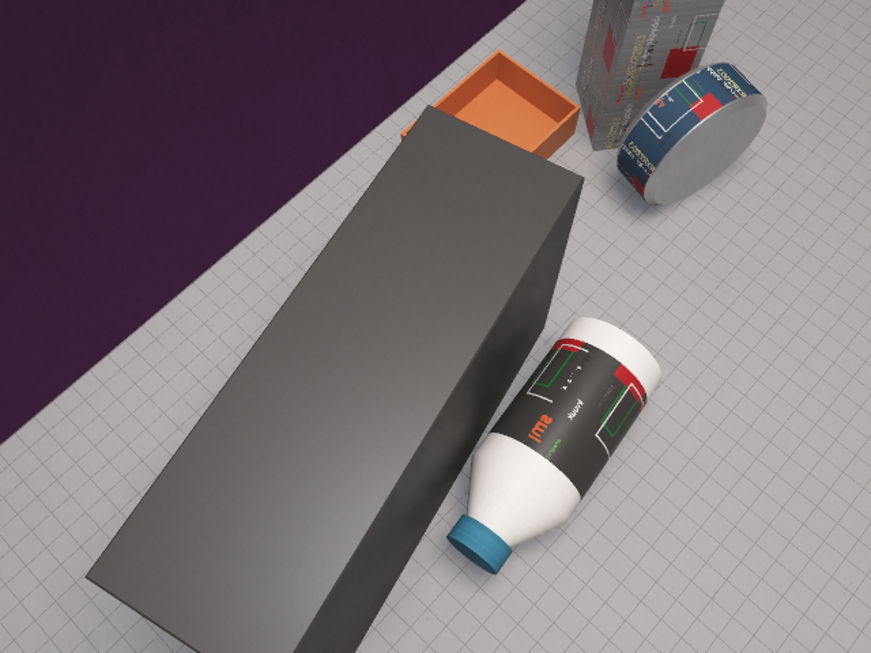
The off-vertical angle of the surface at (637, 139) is 25°.
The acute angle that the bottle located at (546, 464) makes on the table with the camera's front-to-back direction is 37°.
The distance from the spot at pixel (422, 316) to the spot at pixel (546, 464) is 11.8 centimetres.
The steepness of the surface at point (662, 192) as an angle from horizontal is 90°.
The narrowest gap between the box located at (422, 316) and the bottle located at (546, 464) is 0.4 centimetres.
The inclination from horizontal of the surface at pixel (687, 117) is 27°.
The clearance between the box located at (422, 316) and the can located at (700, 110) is 8.9 centimetres.
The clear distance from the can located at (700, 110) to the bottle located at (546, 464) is 9.2 centimetres.
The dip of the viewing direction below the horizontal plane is 66°.
